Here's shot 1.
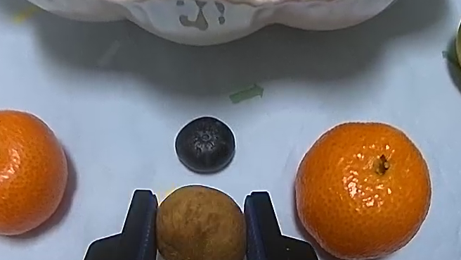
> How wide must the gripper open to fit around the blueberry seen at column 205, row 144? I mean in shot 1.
about 21 mm
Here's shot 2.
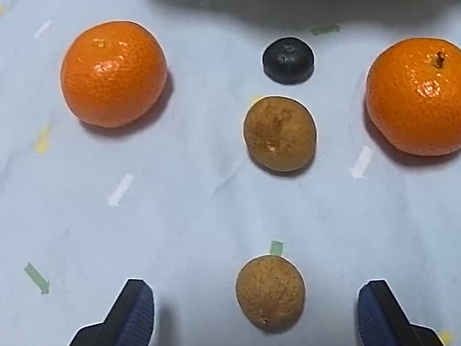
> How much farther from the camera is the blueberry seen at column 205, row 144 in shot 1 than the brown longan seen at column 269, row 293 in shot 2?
33 mm
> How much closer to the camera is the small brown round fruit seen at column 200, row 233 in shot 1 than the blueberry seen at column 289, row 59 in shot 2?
61 mm
